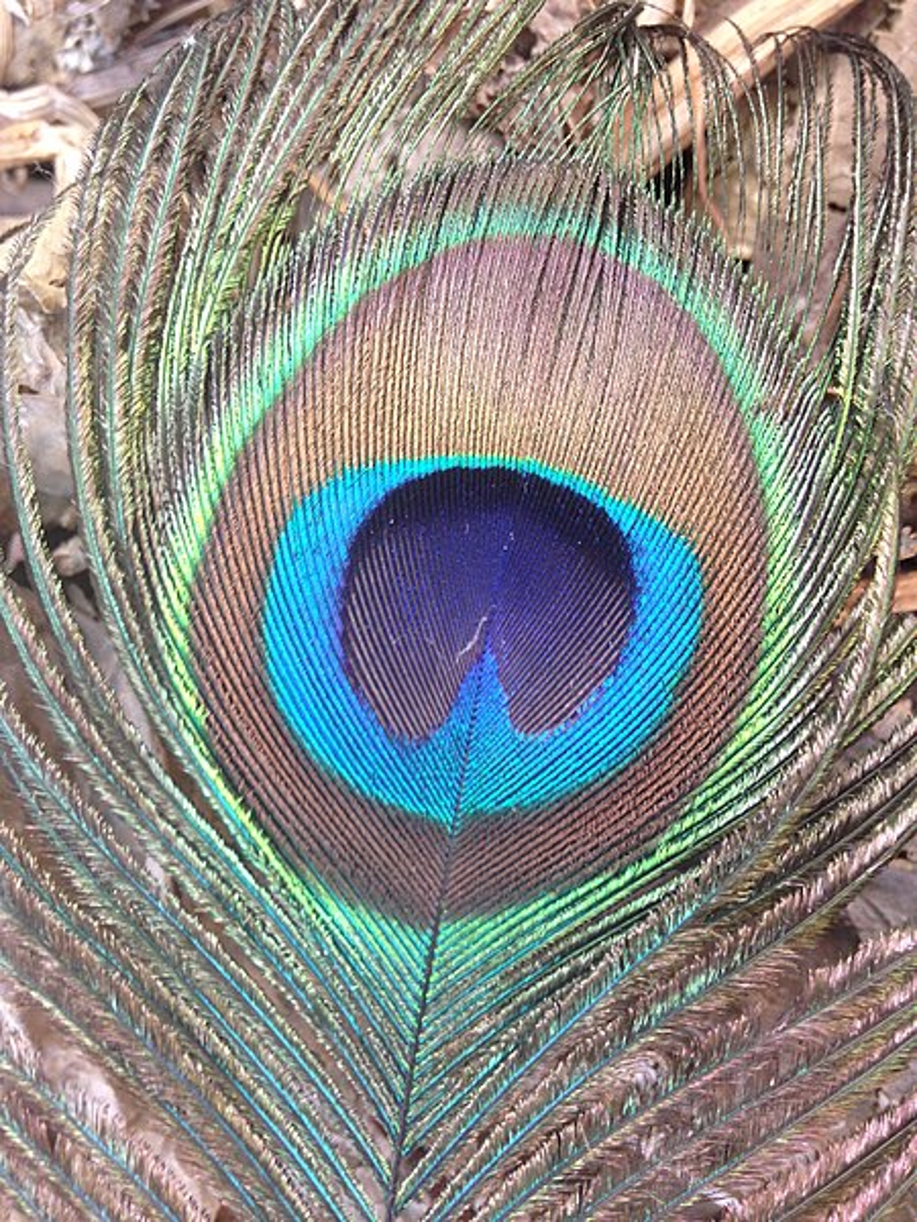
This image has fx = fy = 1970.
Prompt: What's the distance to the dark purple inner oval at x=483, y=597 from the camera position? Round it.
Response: About 13 cm

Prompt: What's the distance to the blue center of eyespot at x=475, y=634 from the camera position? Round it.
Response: About 13 cm

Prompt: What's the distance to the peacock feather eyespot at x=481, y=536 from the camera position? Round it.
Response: About 13 cm

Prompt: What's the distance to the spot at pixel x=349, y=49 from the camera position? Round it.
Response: About 13 cm

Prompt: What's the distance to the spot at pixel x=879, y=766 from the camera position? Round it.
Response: About 12 cm

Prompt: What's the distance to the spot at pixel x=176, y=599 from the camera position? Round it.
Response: About 12 cm

